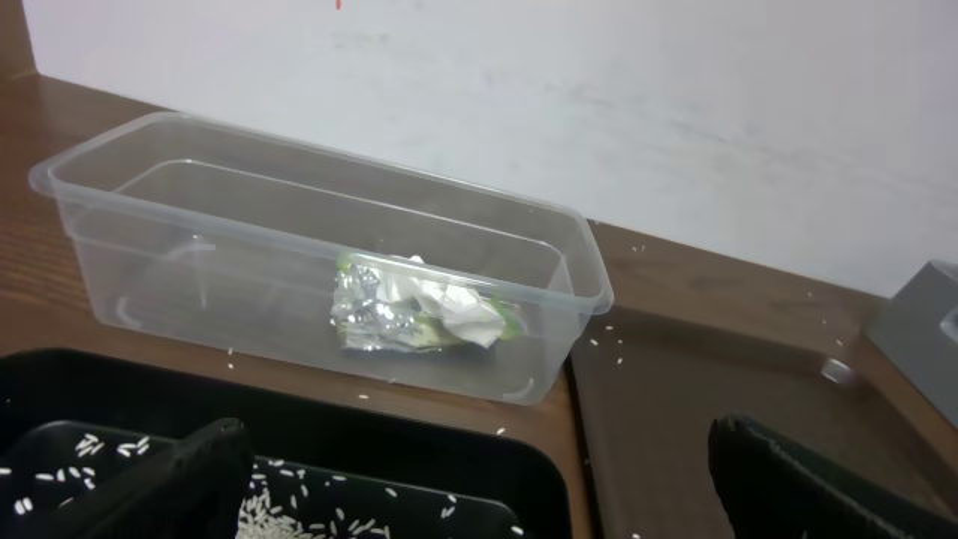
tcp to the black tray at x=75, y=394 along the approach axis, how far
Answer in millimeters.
Around 113 mm.
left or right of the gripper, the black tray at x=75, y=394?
Left.
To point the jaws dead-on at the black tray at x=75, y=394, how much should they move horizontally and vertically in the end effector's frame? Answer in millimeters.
Left by 198 mm and down by 85 mm.
